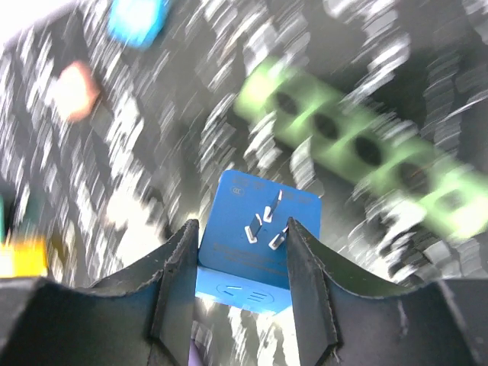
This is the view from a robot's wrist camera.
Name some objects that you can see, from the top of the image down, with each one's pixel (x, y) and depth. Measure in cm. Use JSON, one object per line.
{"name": "bright blue object", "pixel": [136, 24], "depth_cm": 36.9}
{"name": "orange object", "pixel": [76, 93], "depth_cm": 41.7}
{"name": "green block with holes", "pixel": [453, 197], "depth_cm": 27.4}
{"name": "yellow block", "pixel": [27, 258], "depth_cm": 49.8}
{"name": "bright blue object", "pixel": [233, 271], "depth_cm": 13.6}

